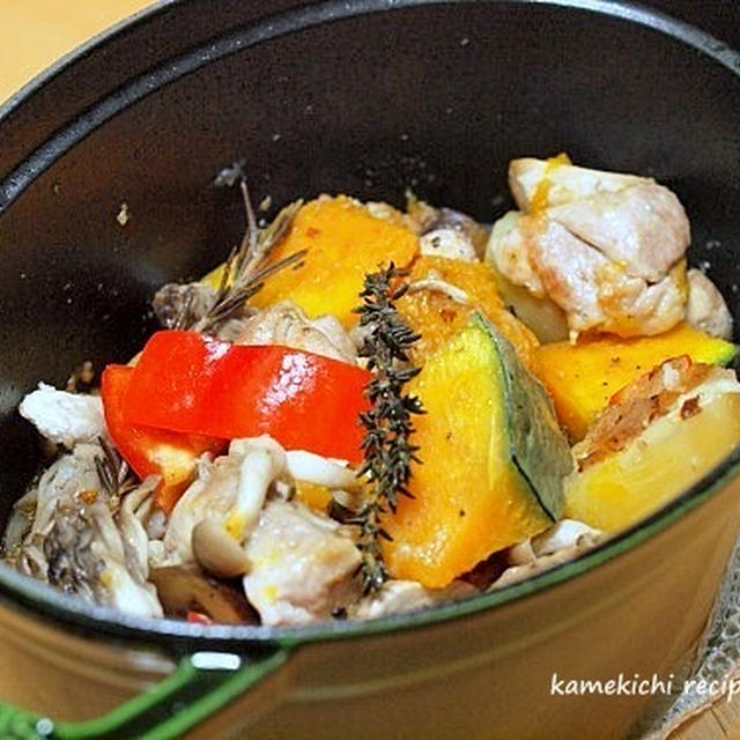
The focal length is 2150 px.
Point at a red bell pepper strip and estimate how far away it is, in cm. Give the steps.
Location: (249, 393)
Edges: (133, 375), (364, 409)
Span in pixels = √((364 - 133)² + (409 - 375)²) = 233 px
Actual span ≈ 5.8 cm
Depth = focal length × actual span / span in pixels = 2150 × 5.8 / 233 = 53.5 cm
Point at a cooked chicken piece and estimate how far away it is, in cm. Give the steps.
Location: (596, 248)
Edges: (512, 192), (686, 298)
Span in pixels = √((686 - 512)² + (298 - 192)²) = 204 px
Actual span ≈ 5.6 cm
Depth = focal length × actual span / span in pixels = 2150 × 5.6 / 204 = 59.0 cm
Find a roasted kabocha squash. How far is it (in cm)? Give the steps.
Location: (475, 460)
Edges: (443, 585), (505, 340)
Span in pixels = √((505 - 443)² + (585 - 340)²) = 253 px
Actual span ≈ 5.9 cm
Depth = focal length × actual span / span in pixels = 2150 × 5.9 / 253 = 50.1 cm
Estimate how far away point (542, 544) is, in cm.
51.4
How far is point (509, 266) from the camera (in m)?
0.599
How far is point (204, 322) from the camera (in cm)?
58.5
